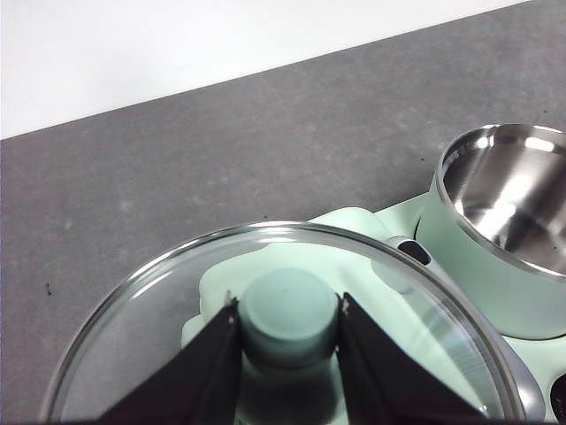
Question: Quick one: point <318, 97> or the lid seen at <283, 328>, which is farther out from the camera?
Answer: Point <318, 97>.

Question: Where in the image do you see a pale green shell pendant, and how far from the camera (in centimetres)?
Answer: I don't see the pale green shell pendant anywhere in the frame.

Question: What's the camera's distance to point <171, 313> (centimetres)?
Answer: About 17.2 cm.

